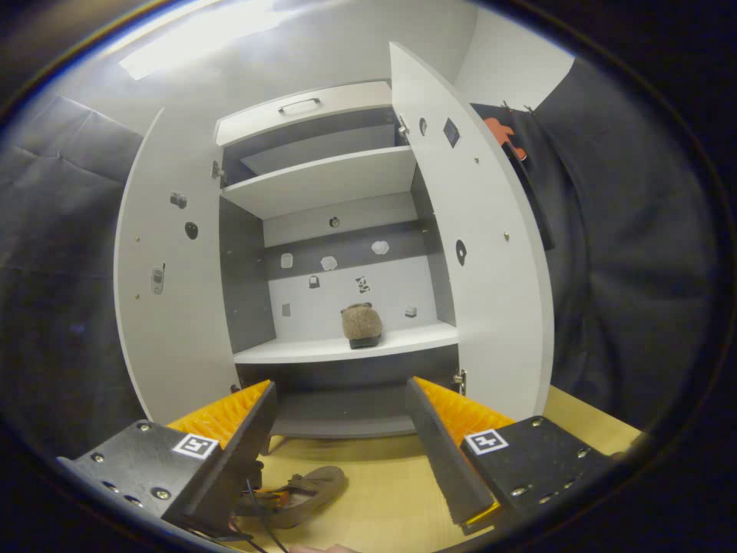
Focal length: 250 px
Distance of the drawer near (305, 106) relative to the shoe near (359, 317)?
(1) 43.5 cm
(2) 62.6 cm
2
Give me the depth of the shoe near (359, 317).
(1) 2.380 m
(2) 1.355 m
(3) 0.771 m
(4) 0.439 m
4
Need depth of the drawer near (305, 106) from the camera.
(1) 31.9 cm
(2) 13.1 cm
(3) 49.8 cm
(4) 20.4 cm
3
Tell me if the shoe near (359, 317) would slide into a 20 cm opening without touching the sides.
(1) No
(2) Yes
2
